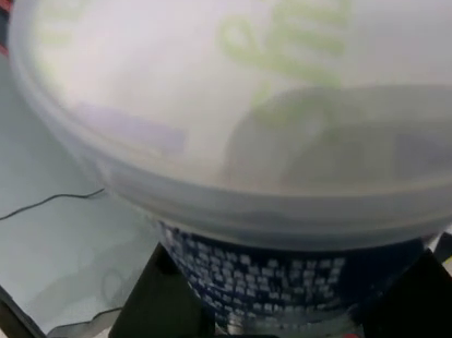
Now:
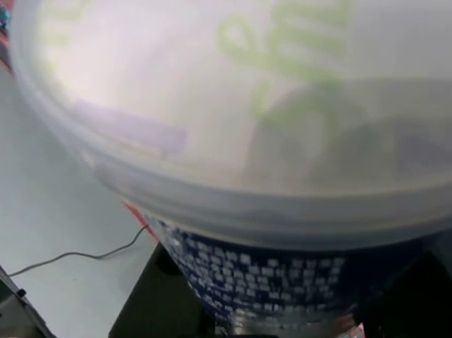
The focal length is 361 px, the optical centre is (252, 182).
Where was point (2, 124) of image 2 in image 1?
out of view
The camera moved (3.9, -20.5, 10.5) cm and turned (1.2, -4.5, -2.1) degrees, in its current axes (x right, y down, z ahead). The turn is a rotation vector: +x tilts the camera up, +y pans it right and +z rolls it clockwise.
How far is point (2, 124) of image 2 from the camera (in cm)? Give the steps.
Match in image 1: out of view, so can't triangulate
Depth ≈ 167.3 cm
